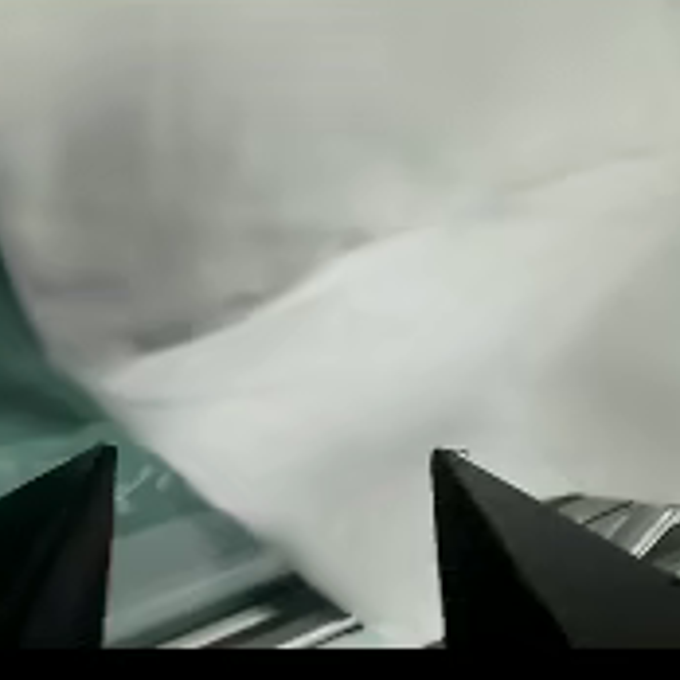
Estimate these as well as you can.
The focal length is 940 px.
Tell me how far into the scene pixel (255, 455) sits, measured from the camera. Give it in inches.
8.5 inches.
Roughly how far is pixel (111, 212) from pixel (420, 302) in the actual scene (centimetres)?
8.7 centimetres.
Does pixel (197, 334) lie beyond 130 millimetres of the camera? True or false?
True.
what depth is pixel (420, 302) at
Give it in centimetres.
21.1 centimetres.
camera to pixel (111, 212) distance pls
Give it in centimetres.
14.3 centimetres.
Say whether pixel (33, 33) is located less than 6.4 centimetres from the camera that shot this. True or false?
False.
